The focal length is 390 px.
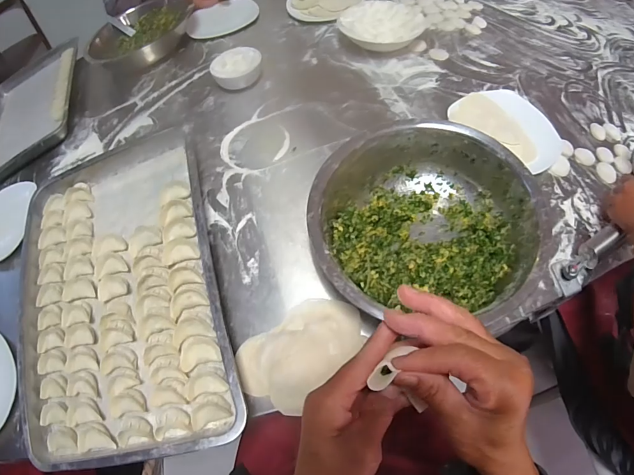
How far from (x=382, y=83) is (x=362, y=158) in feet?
0.819

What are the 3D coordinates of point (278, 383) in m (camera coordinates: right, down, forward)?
(-0.045, 0.166, 0.423)

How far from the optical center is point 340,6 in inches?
32.01

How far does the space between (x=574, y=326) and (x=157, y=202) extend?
26.98 inches

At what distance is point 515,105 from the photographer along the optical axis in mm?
583

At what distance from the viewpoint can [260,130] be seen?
2.109ft

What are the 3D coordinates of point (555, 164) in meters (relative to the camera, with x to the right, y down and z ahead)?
(0.380, -0.120, 0.537)

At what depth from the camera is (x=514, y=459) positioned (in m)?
0.210

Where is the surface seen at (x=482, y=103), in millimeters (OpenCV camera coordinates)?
(277, -228, 594)

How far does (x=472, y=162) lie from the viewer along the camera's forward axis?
1.649ft

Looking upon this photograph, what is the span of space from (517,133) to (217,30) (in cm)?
71.7

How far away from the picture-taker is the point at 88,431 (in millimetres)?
395

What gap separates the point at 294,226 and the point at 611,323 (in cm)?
51.3

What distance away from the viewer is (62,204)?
1.919 feet

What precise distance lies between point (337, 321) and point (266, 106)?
42.1cm

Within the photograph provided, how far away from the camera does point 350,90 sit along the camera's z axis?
0.669 meters

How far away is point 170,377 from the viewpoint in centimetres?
43.5

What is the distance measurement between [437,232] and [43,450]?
0.630 meters
